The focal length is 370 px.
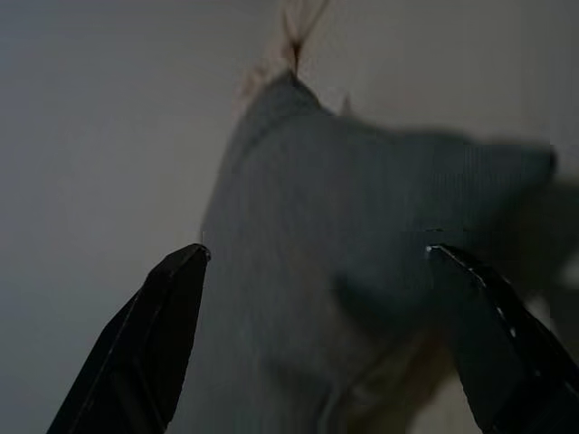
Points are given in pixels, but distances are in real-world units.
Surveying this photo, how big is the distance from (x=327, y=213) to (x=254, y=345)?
7.3cm

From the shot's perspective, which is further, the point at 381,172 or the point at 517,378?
the point at 381,172

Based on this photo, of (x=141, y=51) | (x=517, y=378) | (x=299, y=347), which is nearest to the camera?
(x=517, y=378)

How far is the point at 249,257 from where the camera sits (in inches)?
7.36

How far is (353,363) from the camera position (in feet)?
0.49

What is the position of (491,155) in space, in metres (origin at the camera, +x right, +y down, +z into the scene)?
(0.061, -0.018, 0.112)

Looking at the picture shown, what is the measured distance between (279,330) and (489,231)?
9.6cm

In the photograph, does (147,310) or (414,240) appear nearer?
(147,310)

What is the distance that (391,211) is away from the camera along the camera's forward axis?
0.13m

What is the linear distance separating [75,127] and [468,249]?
3.197 ft

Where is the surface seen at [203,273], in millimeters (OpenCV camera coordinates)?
(-22, 15, 92)

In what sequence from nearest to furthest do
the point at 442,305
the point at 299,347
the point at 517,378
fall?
the point at 517,378, the point at 442,305, the point at 299,347

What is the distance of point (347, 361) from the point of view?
149 millimetres

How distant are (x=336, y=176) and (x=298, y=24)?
0.66 meters

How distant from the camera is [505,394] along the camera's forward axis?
7.1 centimetres

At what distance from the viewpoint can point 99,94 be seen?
882 millimetres

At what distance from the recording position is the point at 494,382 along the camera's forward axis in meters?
0.07

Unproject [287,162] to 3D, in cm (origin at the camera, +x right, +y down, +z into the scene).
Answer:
(-0.2, -2.4, 17.7)

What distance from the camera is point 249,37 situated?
0.85 metres

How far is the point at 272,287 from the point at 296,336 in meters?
0.02

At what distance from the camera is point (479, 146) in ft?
0.38

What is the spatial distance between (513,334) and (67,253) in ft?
3.09

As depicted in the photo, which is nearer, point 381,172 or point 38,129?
point 381,172
